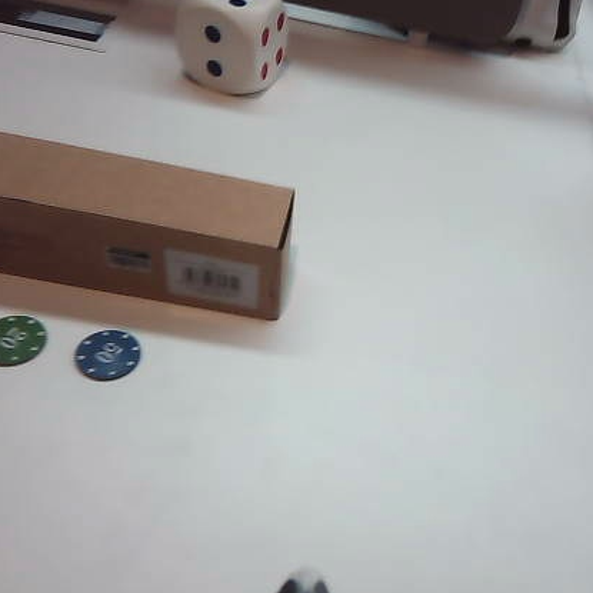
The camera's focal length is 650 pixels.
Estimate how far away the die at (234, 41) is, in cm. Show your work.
Actual size ~ 10.2 cm
Opposite edges: (176, 41), (286, 41)
Apparent size = 286 - 176 = 110 px
Distance from the camera = focal length * actual size / apparent size = 650 * 10.2 / 110 = 60.3 cm
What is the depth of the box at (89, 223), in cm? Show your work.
Actual size ~ 8.7 cm
Opposite edges: (78, 284), (102, 153)
Apparent size = sqrt((102 - 78)**2 + (284 - 153)**2) = 133 px
Distance from the camera = focal length * actual size / apparent size = 650 * 8.7 / 133 = 42.5 cm
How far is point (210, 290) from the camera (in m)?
0.43
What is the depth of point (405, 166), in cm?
59.0
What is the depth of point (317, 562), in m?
0.34
